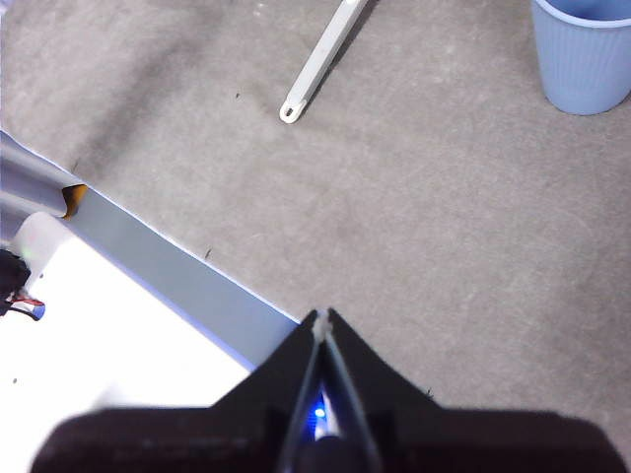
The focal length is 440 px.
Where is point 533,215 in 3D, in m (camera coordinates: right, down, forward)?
(0.143, -0.013, 0.303)

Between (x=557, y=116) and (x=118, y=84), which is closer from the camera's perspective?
(x=557, y=116)

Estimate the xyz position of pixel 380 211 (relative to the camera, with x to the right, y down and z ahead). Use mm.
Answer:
(44, -19, 347)

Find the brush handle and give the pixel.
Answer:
(320, 54)

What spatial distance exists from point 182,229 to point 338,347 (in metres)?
0.34

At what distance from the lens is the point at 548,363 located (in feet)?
0.91

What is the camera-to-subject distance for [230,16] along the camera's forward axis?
0.47 metres

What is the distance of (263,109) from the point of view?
42.0 cm

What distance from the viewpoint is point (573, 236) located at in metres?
0.29

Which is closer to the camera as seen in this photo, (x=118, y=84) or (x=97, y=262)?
(x=97, y=262)

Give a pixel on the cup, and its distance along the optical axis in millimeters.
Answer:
(584,54), 244 millimeters

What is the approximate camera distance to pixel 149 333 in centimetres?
39.4

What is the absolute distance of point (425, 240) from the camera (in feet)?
1.07

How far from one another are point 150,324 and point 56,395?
0.386 ft

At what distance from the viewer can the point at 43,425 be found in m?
0.41

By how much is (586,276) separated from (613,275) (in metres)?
0.01

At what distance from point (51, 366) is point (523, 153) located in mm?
453

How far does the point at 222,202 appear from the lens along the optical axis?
1.337 feet

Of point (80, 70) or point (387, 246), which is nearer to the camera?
point (387, 246)
